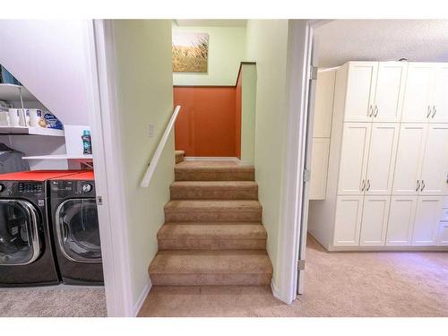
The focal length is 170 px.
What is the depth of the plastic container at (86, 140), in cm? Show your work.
Opposite edges: (85, 129), (88, 154)
True size ≈ 26.9 cm
Size in the image = √((88 − 85)² + (154 − 129)²) = 25 px
Depth = focal length × true size / size in the image = 170 × 26.9 / 25 = 182.9 cm
